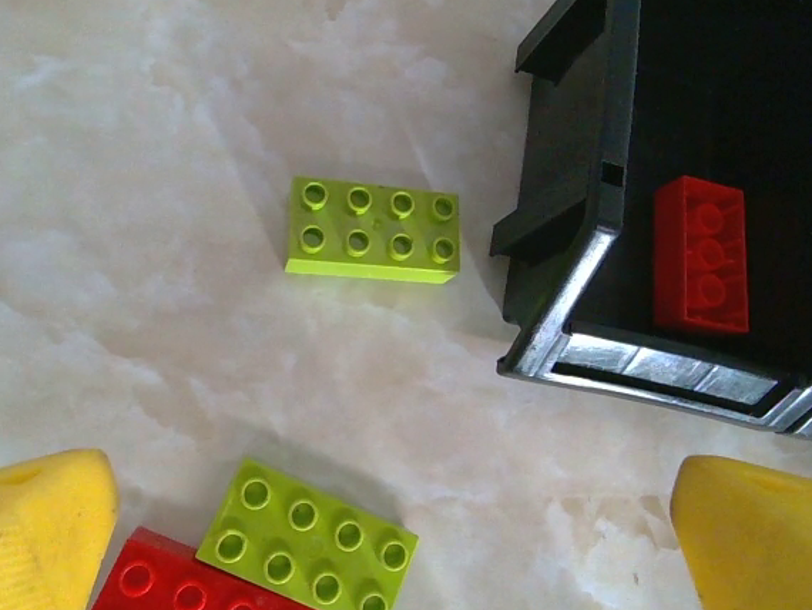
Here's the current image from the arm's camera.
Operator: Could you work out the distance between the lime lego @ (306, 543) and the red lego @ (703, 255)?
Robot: roughly 19.4 cm
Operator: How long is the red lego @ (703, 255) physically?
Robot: roughly 6.7 cm
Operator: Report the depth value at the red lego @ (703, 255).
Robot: roughly 23.6 cm
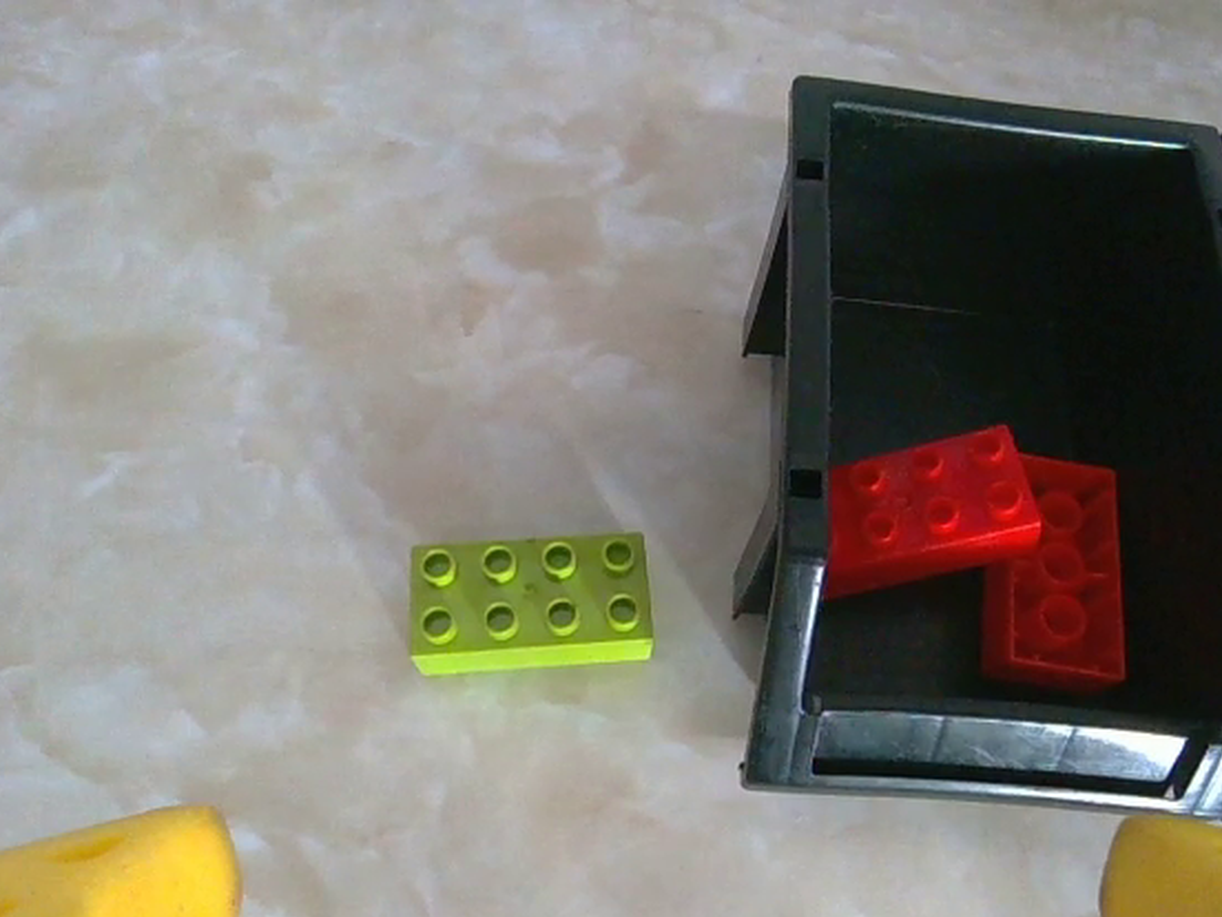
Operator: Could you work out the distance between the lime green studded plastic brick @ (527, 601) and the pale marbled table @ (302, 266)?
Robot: roughly 15.2 cm
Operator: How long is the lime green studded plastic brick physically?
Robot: roughly 6.3 cm
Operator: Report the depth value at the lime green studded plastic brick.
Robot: roughly 23.2 cm
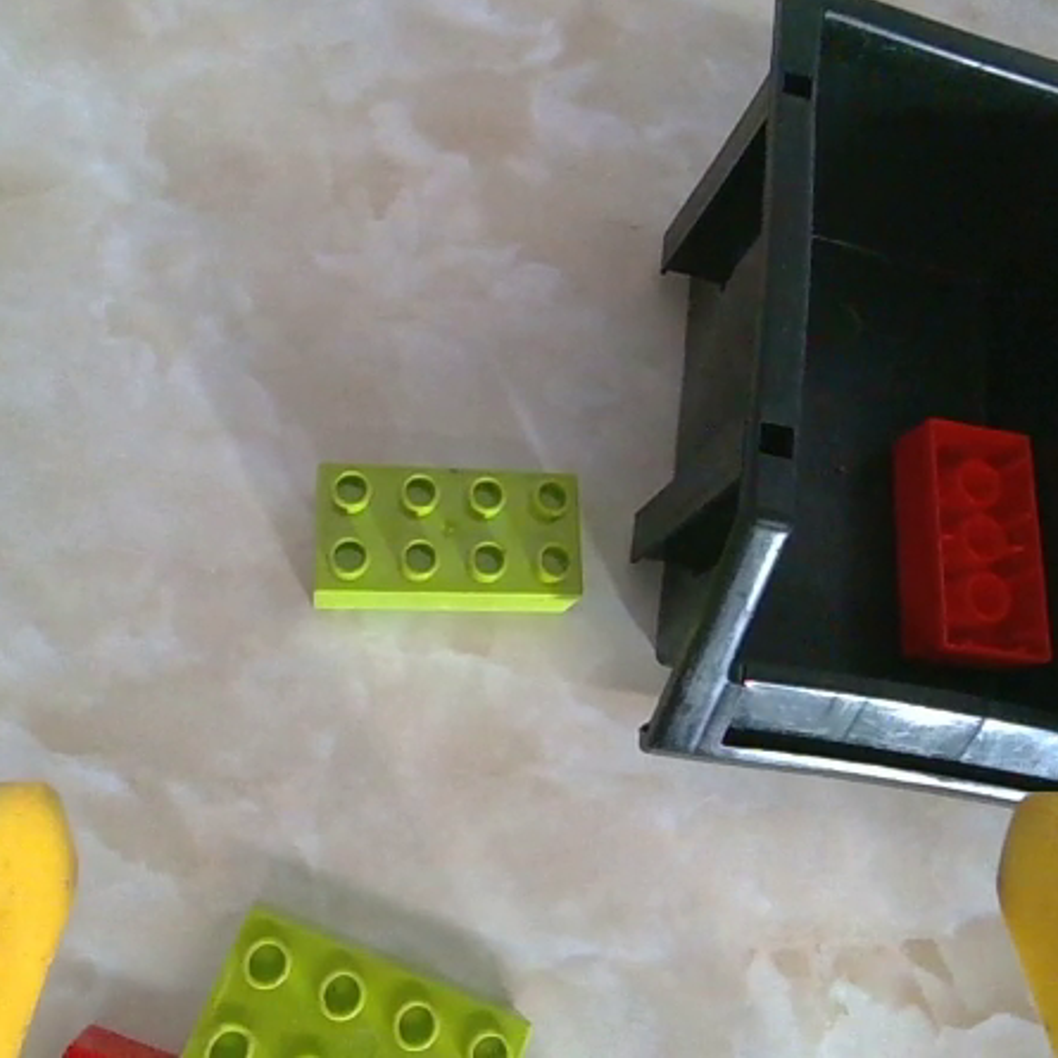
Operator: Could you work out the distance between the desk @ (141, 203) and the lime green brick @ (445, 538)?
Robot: roughly 12.8 cm
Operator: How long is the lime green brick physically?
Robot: roughly 6.2 cm
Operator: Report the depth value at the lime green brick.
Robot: roughly 22.3 cm
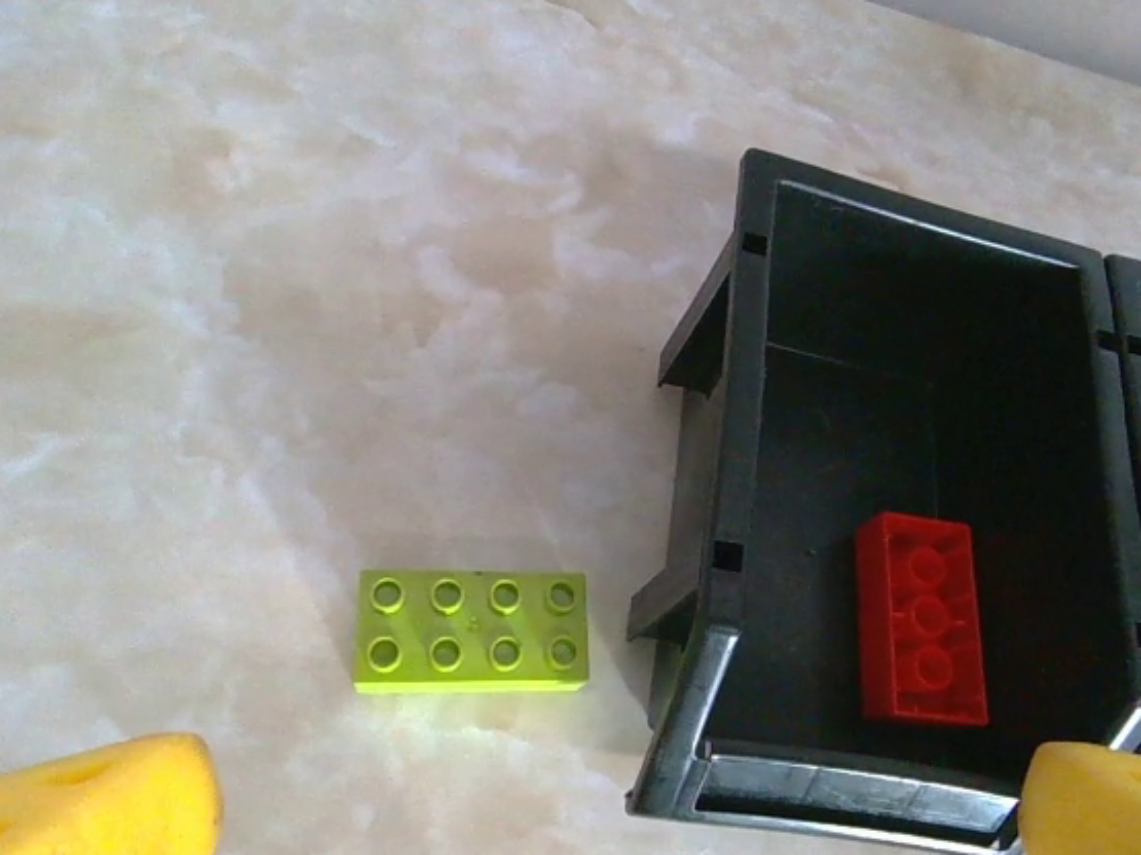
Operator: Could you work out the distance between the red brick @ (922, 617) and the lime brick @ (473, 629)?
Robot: roughly 14.0 cm
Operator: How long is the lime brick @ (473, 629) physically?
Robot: roughly 6.3 cm
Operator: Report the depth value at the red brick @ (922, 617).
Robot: roughly 25.5 cm
